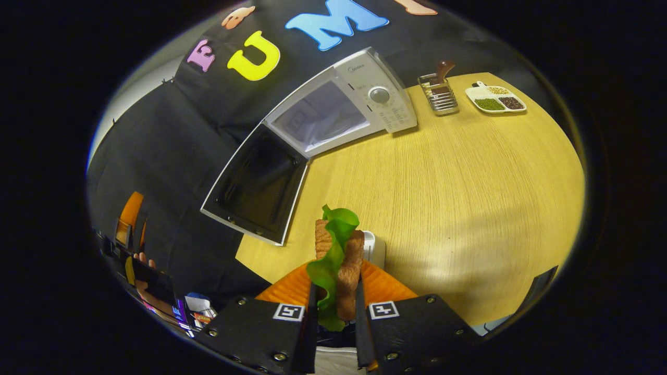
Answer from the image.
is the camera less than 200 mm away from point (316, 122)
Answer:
No.
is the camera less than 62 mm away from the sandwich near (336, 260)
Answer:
No.
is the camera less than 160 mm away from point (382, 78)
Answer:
No.
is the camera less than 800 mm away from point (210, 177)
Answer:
No.
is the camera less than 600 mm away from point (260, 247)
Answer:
Yes.
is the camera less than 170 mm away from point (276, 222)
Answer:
No.
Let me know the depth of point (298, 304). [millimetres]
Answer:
72 mm.
